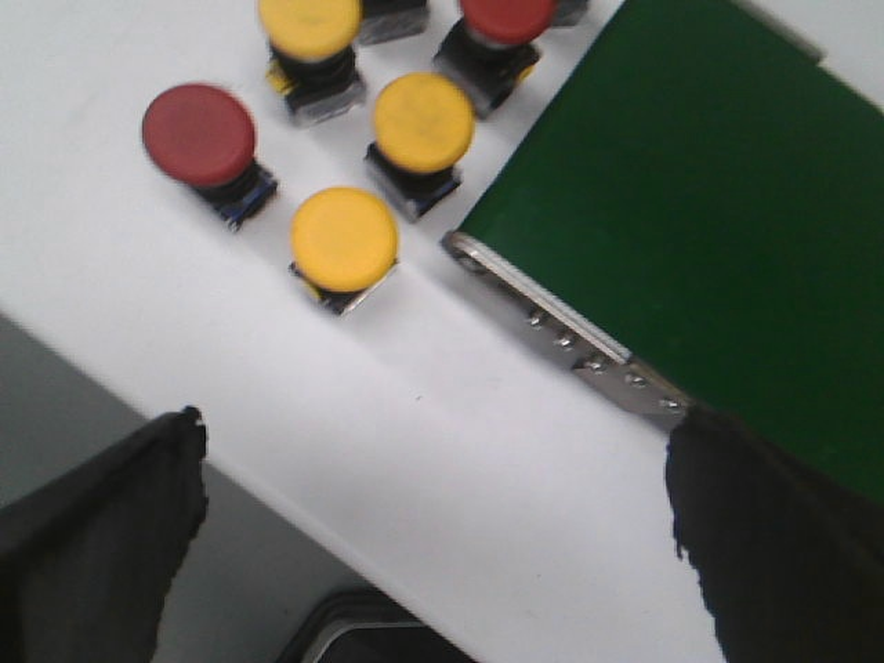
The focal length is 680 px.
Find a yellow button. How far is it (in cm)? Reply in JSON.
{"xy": [424, 123], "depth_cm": 24.9}
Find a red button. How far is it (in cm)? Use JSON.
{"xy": [198, 131], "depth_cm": 23.8}
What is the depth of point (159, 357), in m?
0.29
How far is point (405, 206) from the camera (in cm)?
30.5
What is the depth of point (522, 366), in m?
0.32
